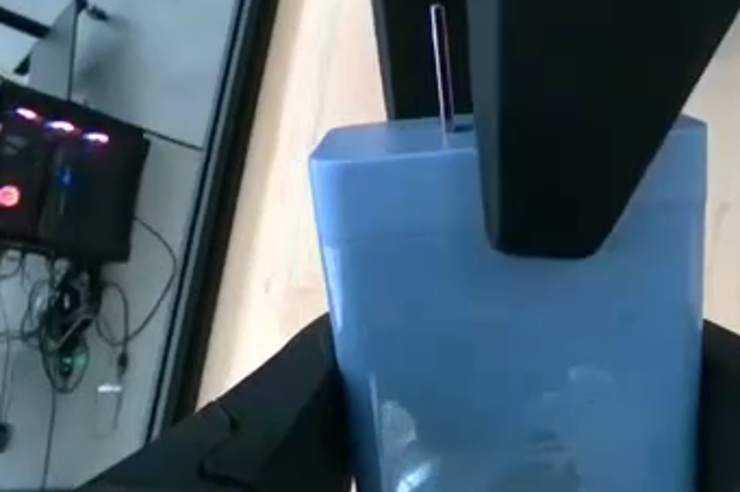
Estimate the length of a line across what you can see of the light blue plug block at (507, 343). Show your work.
True span ≈ 4.1 cm
Edges: (337, 343), (699, 343)
Span in pixels = 699 - 337 = 362 px
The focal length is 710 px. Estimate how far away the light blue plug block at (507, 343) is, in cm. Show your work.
Depth = focal length · true span / span in pixels = 710 · 4.1 / 362 = 8.0 cm
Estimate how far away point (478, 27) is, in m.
0.065
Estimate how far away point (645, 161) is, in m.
0.068
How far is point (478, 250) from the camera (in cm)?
7.7
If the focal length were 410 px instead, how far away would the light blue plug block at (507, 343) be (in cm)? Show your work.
Depth = focal length · true span / span in pixels = 410 · 4.1 / 362 = 4.6 cm
